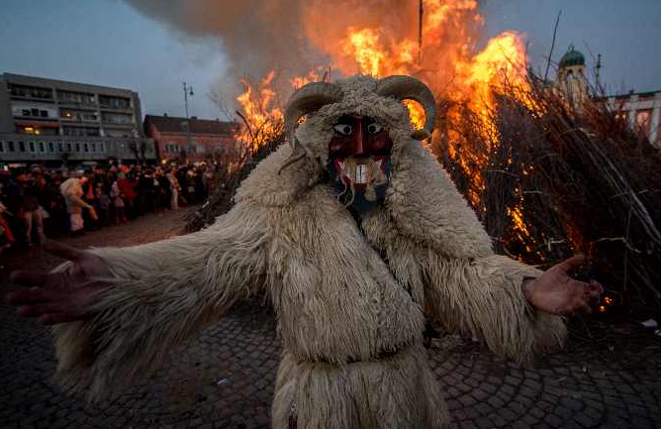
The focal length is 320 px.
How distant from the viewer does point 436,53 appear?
10077 mm

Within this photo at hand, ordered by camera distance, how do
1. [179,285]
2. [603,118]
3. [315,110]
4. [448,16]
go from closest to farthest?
[179,285], [315,110], [603,118], [448,16]

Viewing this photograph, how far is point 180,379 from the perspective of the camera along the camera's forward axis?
12.1ft

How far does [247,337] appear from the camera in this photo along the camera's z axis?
455 centimetres

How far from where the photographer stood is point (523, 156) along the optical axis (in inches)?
188

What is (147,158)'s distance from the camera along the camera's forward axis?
5439cm

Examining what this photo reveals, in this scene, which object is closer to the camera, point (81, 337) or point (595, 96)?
point (81, 337)

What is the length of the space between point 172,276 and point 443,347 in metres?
3.79

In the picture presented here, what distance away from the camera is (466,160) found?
5543mm

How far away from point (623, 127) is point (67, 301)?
24.4 ft

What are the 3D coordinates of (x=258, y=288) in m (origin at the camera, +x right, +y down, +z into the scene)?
(-0.36, 0.38, 1.62)

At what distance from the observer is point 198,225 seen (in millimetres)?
5911

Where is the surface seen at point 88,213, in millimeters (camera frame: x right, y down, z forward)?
(-9039, -43, 11855)

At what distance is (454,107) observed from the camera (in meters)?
6.68

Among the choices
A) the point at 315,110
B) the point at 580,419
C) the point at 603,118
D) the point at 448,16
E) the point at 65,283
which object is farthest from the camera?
the point at 448,16

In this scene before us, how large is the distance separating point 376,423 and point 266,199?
121 cm

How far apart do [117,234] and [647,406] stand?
42.6ft

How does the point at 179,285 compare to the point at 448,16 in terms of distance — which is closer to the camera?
the point at 179,285

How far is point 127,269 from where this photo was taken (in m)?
1.18

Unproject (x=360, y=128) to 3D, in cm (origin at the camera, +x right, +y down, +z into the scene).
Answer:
(15, -43, 156)

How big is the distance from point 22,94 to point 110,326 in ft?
230

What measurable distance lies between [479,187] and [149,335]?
16.8 feet
